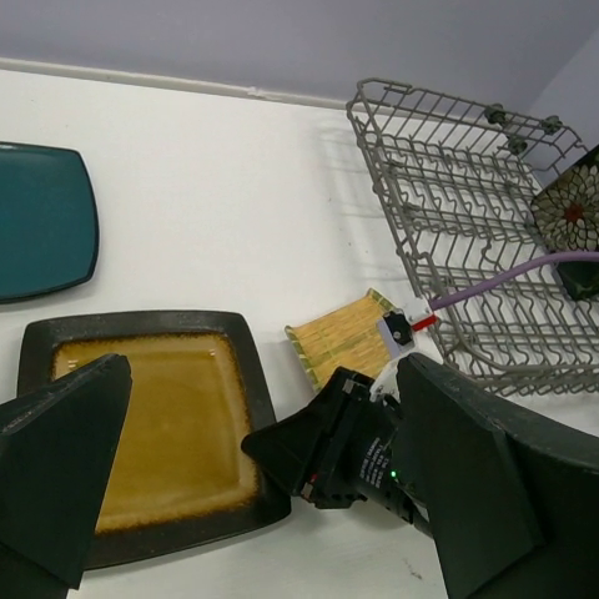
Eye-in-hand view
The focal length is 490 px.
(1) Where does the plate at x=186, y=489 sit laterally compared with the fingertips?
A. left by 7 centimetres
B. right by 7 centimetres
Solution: A
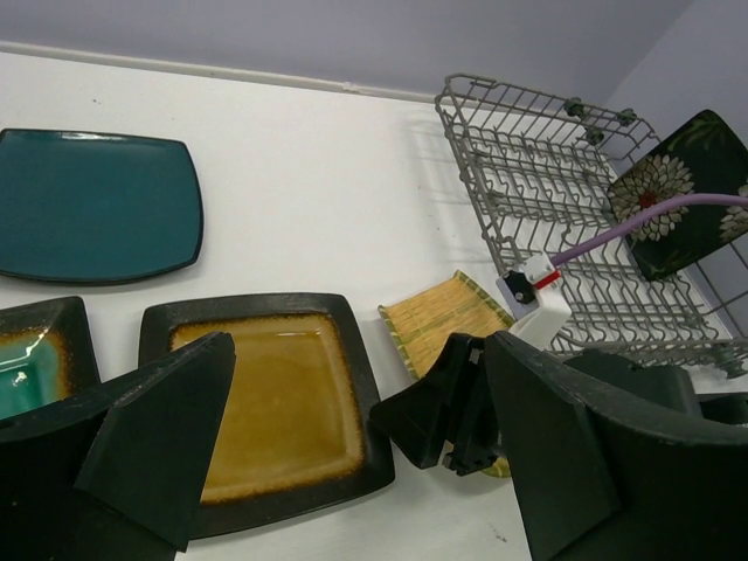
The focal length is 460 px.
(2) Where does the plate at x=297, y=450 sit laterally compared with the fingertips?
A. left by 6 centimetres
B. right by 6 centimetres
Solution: A
